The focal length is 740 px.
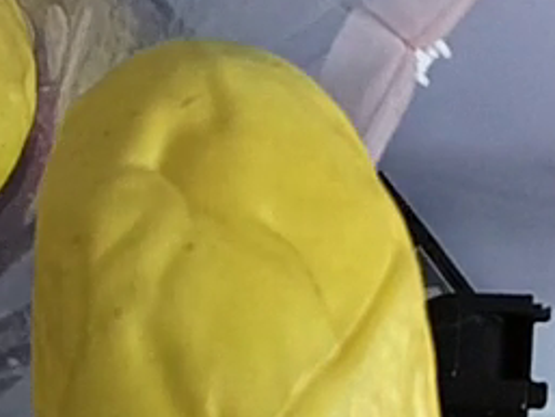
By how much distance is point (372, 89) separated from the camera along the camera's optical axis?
12.1cm

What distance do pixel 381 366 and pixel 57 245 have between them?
0.03m

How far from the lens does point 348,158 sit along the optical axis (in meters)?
0.08

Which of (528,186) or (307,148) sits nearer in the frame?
(307,148)

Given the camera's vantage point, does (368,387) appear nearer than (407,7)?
Yes

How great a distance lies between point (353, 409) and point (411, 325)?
0.043ft

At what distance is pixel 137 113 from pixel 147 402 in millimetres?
28

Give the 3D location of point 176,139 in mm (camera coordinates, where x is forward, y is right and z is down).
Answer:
(70, -10, -7)

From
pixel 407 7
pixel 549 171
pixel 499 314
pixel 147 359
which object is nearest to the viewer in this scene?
pixel 147 359

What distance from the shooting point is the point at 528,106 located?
0.51m

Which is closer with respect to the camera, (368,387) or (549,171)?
(368,387)

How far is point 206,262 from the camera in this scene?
0.06 meters

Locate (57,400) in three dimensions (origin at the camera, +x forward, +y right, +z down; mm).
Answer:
(62, -20, 17)

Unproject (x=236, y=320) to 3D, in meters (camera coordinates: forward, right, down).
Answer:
(0.062, -0.003, 0.009)

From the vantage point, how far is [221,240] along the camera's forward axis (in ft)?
0.21

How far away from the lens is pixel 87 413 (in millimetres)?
60

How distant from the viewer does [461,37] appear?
49.6 centimetres

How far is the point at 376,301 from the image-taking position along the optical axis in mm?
71

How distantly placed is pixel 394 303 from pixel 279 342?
0.01 metres

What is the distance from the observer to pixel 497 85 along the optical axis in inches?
20.05

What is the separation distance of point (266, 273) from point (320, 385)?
1.1cm

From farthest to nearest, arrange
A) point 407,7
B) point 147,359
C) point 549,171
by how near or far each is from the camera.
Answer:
point 549,171 → point 407,7 → point 147,359
